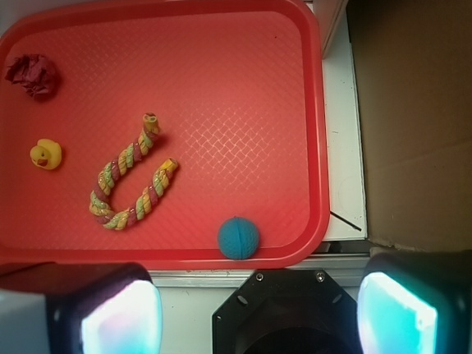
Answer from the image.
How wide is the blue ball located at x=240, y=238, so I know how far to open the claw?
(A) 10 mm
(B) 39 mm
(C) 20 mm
(B)
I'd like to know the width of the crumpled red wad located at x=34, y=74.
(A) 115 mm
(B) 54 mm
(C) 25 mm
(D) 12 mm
(B)
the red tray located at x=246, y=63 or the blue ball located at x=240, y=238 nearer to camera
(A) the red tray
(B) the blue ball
(B)
